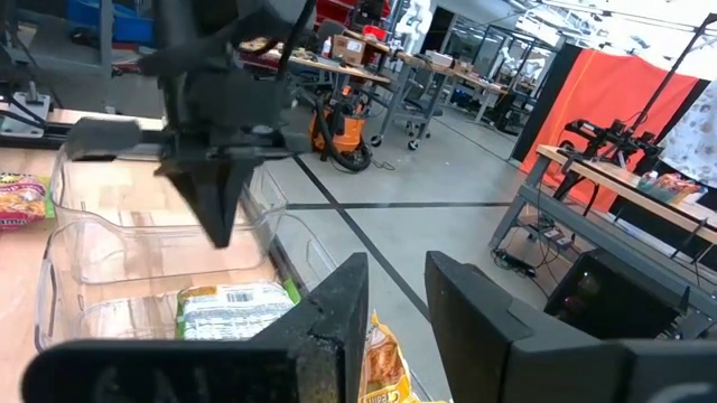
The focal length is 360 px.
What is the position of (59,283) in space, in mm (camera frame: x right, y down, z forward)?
(-329, 87, 391)

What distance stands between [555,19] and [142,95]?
192.90 inches

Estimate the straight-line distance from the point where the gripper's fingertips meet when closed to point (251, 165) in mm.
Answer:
223

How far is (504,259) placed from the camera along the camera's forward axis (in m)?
2.580

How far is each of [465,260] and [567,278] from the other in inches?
24.47

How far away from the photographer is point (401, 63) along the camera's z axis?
380.1 centimetres

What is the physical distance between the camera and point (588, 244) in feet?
7.964

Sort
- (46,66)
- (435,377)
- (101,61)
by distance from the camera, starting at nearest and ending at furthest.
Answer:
(435,377) < (46,66) < (101,61)

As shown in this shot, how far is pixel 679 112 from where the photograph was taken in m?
3.131

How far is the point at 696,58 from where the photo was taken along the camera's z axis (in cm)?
319.1

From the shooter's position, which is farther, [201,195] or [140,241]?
[140,241]

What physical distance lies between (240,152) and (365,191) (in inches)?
102.10

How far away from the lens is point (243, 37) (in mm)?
264

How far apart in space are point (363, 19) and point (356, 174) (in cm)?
240.9

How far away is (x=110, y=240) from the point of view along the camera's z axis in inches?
18.33

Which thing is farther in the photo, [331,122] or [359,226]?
[331,122]

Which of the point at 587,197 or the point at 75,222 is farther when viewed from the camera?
the point at 587,197

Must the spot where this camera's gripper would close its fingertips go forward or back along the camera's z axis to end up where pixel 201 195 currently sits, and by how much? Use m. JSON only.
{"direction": "forward", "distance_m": 0.174}

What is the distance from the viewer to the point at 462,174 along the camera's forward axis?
403.0 cm

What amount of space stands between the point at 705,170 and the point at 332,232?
3192 millimetres

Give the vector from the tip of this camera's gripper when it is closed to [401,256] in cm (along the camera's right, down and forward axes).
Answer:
(25.0, 30.8, 213.3)

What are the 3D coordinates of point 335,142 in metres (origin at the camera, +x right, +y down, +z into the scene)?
(-0.206, -0.527, 3.087)

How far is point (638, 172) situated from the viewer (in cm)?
257.4

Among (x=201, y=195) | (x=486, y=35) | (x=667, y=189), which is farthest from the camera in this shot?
(x=486, y=35)

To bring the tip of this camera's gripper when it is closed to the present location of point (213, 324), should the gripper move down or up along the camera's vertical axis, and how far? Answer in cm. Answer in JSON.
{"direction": "down", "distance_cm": 10.4}

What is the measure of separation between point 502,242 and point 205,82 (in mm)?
2792

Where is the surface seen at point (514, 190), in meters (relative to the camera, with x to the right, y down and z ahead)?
(1.786, -0.155, 4.136)
